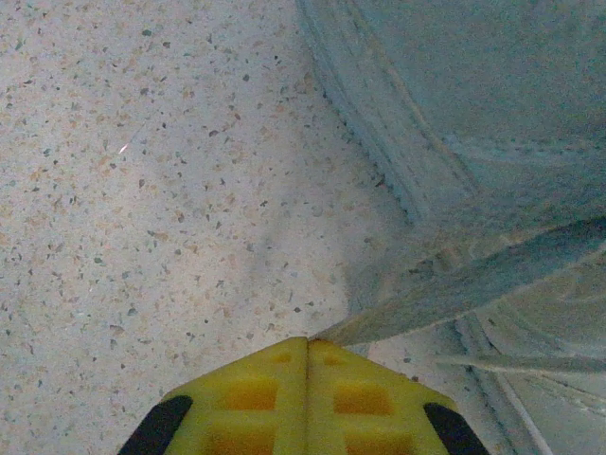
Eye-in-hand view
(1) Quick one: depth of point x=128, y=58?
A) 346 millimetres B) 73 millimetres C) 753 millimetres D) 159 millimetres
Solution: D)
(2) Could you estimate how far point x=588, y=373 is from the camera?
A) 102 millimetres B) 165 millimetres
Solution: A)
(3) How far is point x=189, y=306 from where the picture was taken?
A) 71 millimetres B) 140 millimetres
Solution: B)
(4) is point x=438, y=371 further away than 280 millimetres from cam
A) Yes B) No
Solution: B)
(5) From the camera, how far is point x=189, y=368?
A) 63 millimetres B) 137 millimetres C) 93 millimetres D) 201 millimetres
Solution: B)
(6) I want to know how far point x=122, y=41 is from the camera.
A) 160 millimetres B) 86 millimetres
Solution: A)
